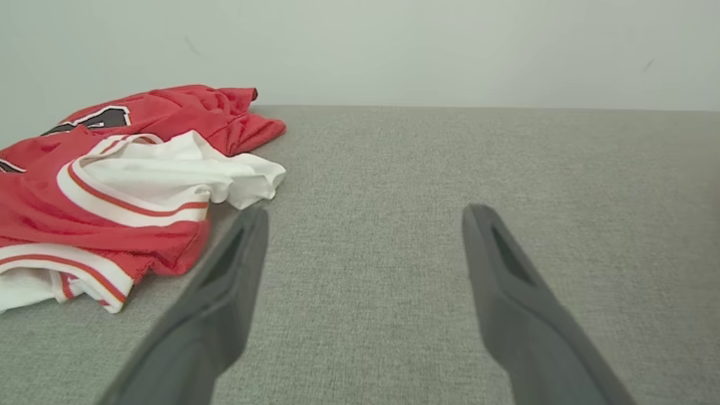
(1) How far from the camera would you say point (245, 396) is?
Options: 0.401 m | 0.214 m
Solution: 0.214 m
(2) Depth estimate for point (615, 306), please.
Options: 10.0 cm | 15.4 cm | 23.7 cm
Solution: 23.7 cm
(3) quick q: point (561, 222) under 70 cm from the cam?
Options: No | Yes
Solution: Yes
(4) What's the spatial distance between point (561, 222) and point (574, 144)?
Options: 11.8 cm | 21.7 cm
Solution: 11.8 cm
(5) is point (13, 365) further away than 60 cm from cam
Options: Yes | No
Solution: No
